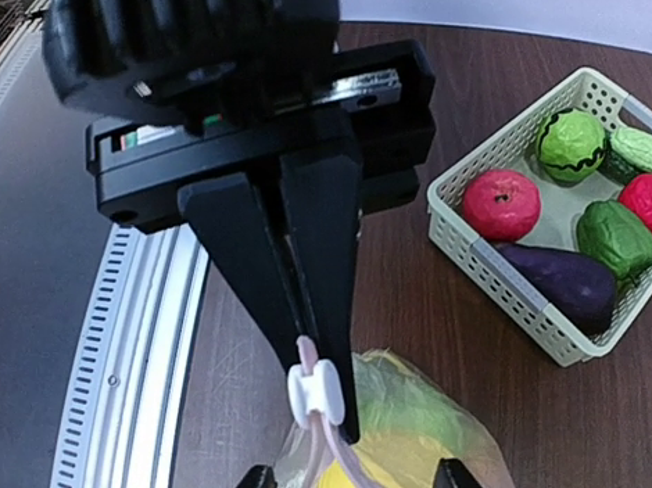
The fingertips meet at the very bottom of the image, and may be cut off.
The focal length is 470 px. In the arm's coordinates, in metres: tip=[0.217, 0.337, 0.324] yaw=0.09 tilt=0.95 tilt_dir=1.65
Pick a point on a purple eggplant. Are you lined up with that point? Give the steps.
Purple eggplant: at (575, 283)
Going straight down, the gripper lands at: (356, 486)
Error right in the image ≈ 0.191 m
Error up in the image ≈ 0.149 m
Image right, in the arm's axes = (cos(yaw), sin(yaw)) = (cos(0.09), sin(0.09)) = (0.996, 0.090)
Image up, in the arm's axes = (-sin(yaw), cos(yaw)) = (-0.090, 0.996)
Move = error right * image right + error up * image up = 0.191 * (0.996, 0.090) + 0.149 * (-0.090, 0.996) = (0.177, 0.166) m
Target = tip + move = (0.217, 0.337) + (0.177, 0.166) = (0.394, 0.503) m
Distance to move = sqrt(0.177^2 + 0.166^2) = 0.243 m
Lined up (within 0.02 m)? 0.243 >= 0.02, so no
